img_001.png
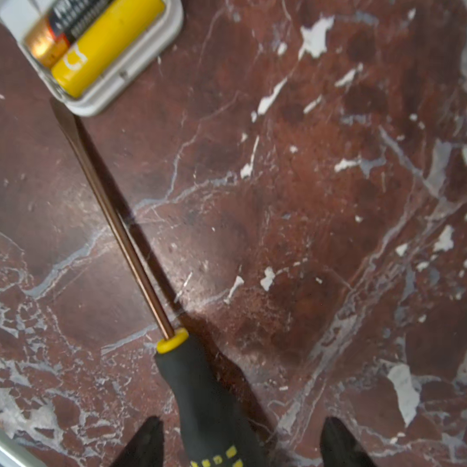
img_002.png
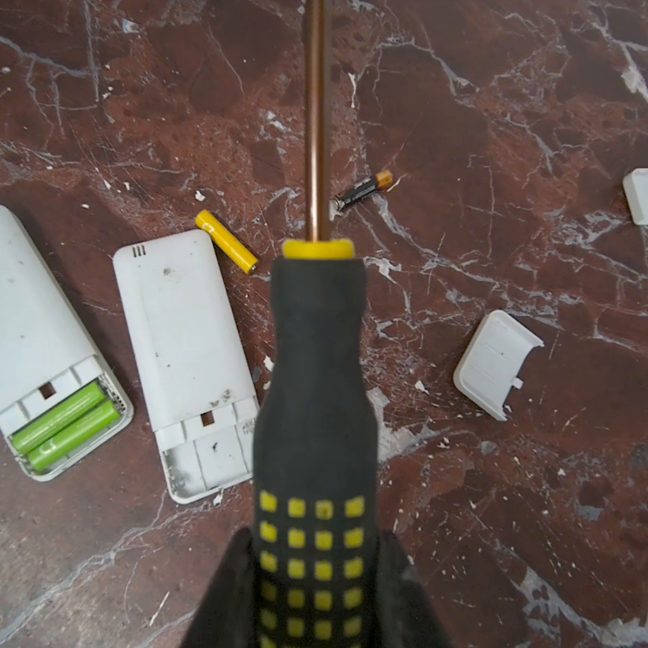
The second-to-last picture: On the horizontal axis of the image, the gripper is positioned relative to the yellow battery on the right.
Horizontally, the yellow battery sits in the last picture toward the left.
